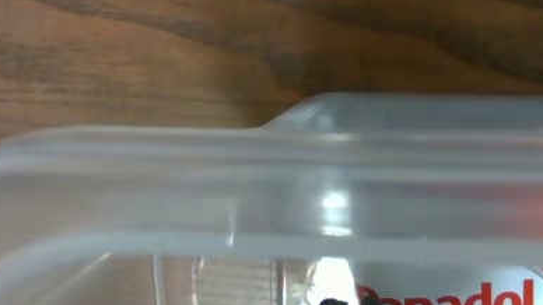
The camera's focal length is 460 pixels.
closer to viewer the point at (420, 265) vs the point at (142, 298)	the point at (420, 265)
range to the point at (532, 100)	11.1 centimeters
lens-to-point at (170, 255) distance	14.2 centimeters
